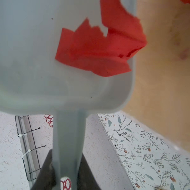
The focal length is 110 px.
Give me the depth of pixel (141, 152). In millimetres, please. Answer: About 437 millimetres
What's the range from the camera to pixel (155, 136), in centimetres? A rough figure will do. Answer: About 39 centimetres
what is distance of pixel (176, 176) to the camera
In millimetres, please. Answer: About 373 millimetres
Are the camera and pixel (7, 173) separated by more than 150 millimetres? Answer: Yes
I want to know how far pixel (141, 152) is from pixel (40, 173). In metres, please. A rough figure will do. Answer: About 0.44 metres
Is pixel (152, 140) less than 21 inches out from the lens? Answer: Yes
